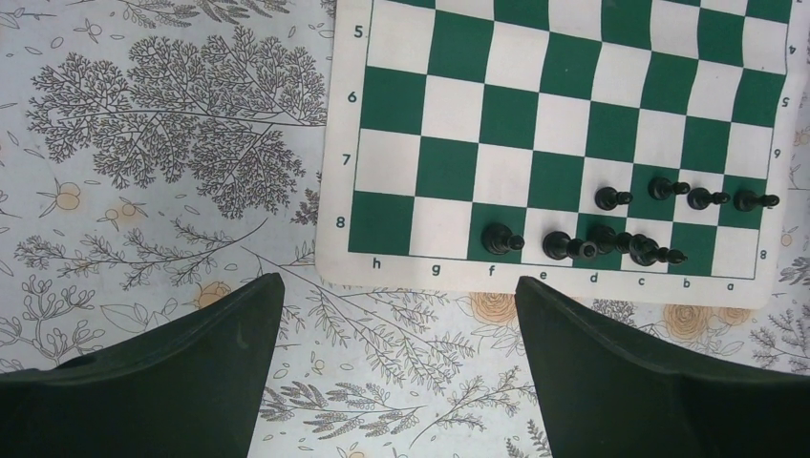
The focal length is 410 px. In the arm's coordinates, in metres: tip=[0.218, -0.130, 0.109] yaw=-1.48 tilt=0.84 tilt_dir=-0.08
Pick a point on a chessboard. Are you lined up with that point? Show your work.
Chessboard: pixel (581, 119)
Going straight down, the gripper lands at: (372, 256)
Error right in the image: about 0.138 m
Error up in the image: about 0.088 m
Image right, in the arm's axes = (cos(yaw), sin(yaw)) = (cos(-1.48), sin(-1.48)) = (0.091, -0.996)
Image up, in the arm's axes = (-sin(yaw), cos(yaw)) = (0.996, 0.091)
Move = error right * image right + error up * image up = 0.138 * (0.091, -0.996) + 0.088 * (0.996, 0.091) = (0.100, -0.129) m
New position = tip + move = (0.218, -0.130) + (0.100, -0.129) = (0.318, -0.259) m
Length of the move = sqrt(0.100^2 + (-0.129)^2) = 0.163 m
Lined up (within 0.02 m)? 0.163 >= 0.02, so no
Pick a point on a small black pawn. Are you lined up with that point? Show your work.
Small black pawn: pixel (501, 242)
Going straight down, the gripper lands at: (372, 256)
Error right in the image: about 0.077 m
Error up in the image: about 0.009 m
Image right, in the arm's axes = (cos(yaw), sin(yaw)) = (cos(-1.48), sin(-1.48)) = (0.091, -0.996)
Image up, in the arm's axes = (-sin(yaw), cos(yaw)) = (0.996, 0.091)
Move = error right * image right + error up * image up = 0.077 * (0.091, -0.996) + 0.009 * (0.996, 0.091) = (0.016, -0.076) m
New position = tip + move = (0.218, -0.130) + (0.016, -0.076) = (0.234, -0.206) m
Length of the move = sqrt(0.016^2 + (-0.076)^2) = 0.078 m
Lined up (within 0.02 m)? 0.078 >= 0.02, so no
